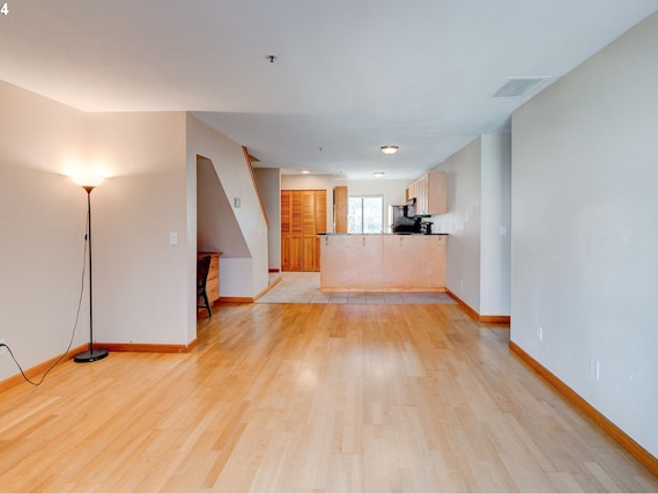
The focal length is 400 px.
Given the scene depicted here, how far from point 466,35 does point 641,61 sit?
3.19ft

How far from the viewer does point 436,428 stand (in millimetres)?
2560

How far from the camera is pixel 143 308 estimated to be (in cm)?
418

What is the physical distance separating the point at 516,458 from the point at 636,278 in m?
1.24

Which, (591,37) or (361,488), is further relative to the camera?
(591,37)

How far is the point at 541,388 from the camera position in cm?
321

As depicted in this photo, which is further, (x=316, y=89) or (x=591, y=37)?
(x=316, y=89)

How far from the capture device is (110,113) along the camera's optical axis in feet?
13.5

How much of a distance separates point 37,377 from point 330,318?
10.9 feet

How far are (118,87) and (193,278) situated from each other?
1.97 m

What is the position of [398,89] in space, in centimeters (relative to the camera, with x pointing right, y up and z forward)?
(59, 134, 341)

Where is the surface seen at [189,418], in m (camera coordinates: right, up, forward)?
(-0.96, -1.17, 2.72)

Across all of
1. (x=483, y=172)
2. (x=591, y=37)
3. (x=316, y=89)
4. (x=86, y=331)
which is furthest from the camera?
(x=483, y=172)

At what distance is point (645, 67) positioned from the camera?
223 cm

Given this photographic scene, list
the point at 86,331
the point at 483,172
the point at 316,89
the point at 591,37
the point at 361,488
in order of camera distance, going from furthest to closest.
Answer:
1. the point at 483,172
2. the point at 86,331
3. the point at 316,89
4. the point at 591,37
5. the point at 361,488

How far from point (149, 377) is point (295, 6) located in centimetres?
310

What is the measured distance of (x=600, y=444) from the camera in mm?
2391

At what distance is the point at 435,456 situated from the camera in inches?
88.7

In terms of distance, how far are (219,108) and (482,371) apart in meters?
3.51

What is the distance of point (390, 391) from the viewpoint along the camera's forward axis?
10.3 ft

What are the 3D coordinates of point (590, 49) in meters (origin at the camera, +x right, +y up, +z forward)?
(1.70, 1.29, 2.61)

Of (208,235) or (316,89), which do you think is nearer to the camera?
(316,89)

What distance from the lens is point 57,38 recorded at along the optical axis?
8.03 ft
